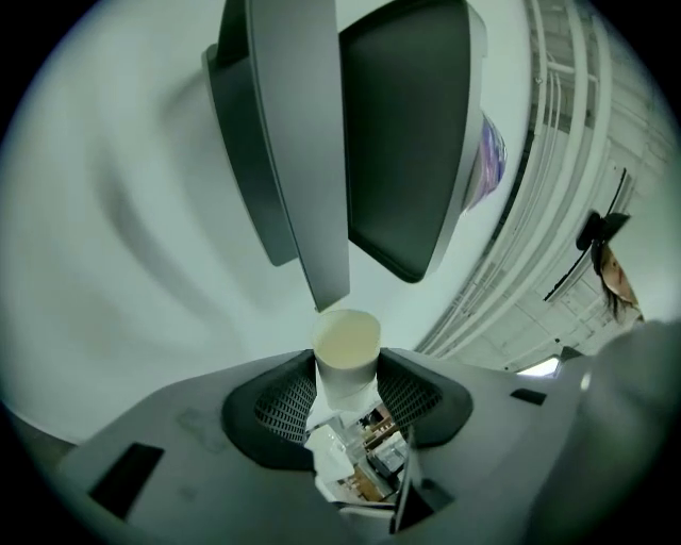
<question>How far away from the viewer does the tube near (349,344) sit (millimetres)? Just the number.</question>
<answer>96</answer>
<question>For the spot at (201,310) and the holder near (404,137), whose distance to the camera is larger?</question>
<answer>spot at (201,310)</answer>
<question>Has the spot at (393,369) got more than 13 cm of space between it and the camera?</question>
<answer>No</answer>
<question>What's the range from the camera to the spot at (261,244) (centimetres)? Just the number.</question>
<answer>12</answer>
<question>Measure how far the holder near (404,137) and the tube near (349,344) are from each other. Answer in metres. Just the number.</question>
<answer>0.13</answer>
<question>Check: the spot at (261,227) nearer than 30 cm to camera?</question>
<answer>Yes</answer>
